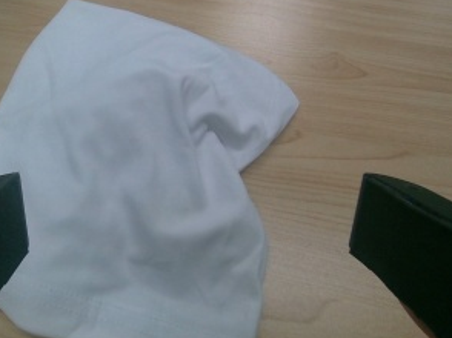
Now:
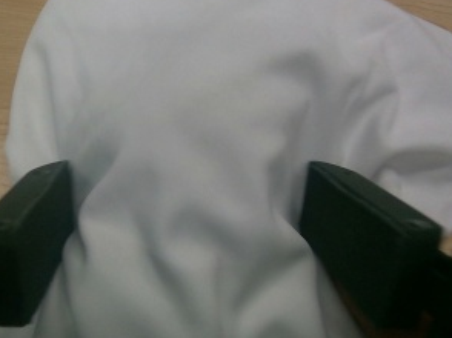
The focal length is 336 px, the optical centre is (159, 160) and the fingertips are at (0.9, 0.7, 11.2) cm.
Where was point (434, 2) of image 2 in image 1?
[269, 46]
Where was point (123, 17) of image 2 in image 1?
[77, 49]
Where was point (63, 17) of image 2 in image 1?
[44, 48]
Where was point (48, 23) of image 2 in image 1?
[35, 51]
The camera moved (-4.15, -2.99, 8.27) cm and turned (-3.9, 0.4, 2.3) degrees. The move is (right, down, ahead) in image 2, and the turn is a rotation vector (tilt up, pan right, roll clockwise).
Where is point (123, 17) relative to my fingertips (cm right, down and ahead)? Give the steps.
Match in image 1: (77, 49)
Lens distortion: small
Without the rotation = (77, 49) rotated by (3.9, -0.4, -2.3) degrees = (67, 26)
Disparity in x = 67 - 123 = -56 px
Pixels from centre = 67 - 159 = -92 px
Depth = (focal length * move right - pixels from centre * move ahead) / disparity = (336 * (-4.15) - (-92) * 8.27) / (-56) = (-1394.4 - (-760.84)) / (-56) = -633.56 / (-56) = 11.3 cm
Right of the camera = (x - centre x) * depth / focal length = (123 - 159) * 11.3 / 336 = -1.2 cm
Down from the camera = (y - centre y) * depth / focal length = (17 - 160) * 11.3 / 336 = -4.8 cm
Offset = (right, down, depth) - fingertips = (-1.2, -4.8, 11.3) - (0.9, 0.7, 11.2) = (-2.1, -5.5, 0.1) cm
Would closing now pinch that exact spot? no
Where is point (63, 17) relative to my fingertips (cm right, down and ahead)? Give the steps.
Match in image 1: (44, 48)
Lens distortion: small
Without the rotation = (44, 48) rotated by (3.9, -0.4, -2.3) degrees = (33, 27)
Disparity in x = 33 - 63 = -30 px
Pixels from centre = 33 - 159 = -126 px
Depth = (focal length * move right - pixels from centre * move ahead) / disparity = (336 * (-4.15) - (-126) * 8.27) / (-30) = (-1394.4 - (-1042.02)) / (-30) = -352.38 / (-30) = 11.7 cm
Right of the camera = (x - centre x) * depth / focal length = (63 - 159) * 11.7 / 336 = -3.3 cm
Down from the camera = (y - centre y) * depth / focal length = (17 - 160) * 11.7 / 336 = -5.0 cm
Offset = (right, down, depth) - fingertips = (-3.3, -5.0, 11.7) - (0.9, 0.7, 11.2) = (-4.2, -5.7, 0.5) cm
Would closing now pinch that exact spot? no
